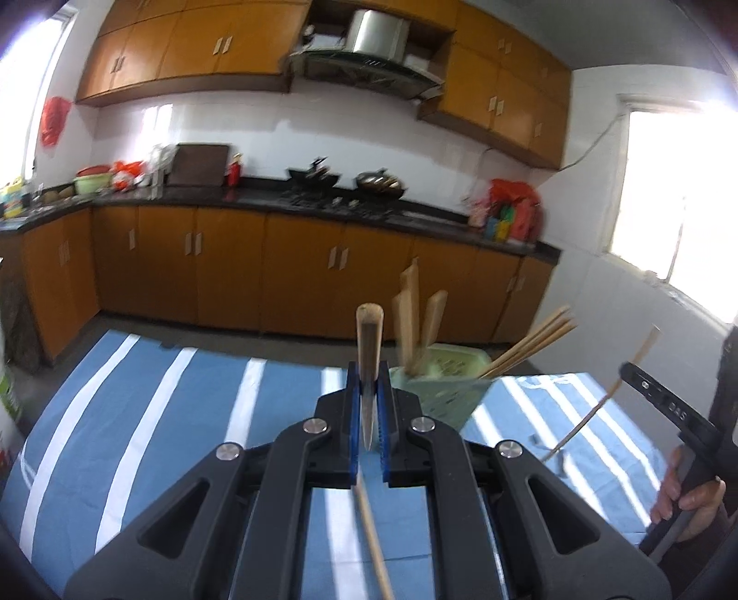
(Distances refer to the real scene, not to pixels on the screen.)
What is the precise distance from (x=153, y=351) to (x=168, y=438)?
193 millimetres

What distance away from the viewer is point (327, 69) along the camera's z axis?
1210 mm

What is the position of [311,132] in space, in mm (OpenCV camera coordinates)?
(-365, -1089, 1580)

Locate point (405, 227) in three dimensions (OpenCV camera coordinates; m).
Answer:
(0.193, -0.378, 1.413)

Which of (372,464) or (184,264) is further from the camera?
(184,264)

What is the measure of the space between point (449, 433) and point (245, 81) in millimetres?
1865

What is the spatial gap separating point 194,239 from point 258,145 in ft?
2.598

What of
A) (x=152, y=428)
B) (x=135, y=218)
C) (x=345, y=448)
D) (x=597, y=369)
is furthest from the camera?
(x=597, y=369)

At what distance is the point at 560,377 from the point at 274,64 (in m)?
1.825

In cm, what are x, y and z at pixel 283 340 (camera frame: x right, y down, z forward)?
(-48.4, 22.6, 157.4)

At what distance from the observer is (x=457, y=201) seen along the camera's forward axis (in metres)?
1.976

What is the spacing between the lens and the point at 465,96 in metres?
1.314

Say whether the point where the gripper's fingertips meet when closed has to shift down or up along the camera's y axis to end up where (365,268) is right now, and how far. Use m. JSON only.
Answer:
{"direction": "up", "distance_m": 0.202}

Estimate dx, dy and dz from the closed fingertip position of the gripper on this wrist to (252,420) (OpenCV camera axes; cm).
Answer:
(-15.8, 12.8, 21.0)

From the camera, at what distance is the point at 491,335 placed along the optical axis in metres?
1.873

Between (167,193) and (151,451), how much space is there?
1.490m

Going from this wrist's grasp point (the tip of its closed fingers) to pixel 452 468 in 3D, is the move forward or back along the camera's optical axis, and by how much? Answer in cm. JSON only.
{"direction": "back", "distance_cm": 7.2}

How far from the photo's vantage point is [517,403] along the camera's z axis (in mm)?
487

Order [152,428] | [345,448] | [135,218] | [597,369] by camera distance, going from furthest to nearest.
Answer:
[597,369]
[135,218]
[152,428]
[345,448]

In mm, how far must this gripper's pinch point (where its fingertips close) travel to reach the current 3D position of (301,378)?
345

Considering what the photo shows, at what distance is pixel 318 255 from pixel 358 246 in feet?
0.663

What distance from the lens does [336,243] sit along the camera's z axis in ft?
4.517

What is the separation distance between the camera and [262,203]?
1.230 metres

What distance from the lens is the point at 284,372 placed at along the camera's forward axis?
0.445m

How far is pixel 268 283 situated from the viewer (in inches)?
54.77

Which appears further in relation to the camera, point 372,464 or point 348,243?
point 348,243
